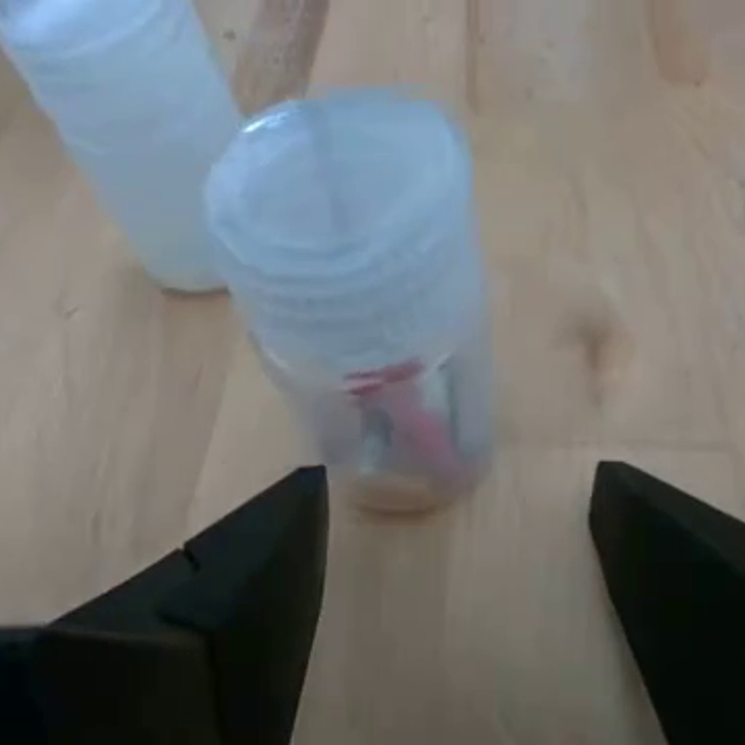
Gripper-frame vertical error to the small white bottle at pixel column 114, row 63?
up: 2.6 inches
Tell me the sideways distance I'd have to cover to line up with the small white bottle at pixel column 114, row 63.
left: 2.2 inches
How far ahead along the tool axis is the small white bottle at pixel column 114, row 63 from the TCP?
about 0.9 inches
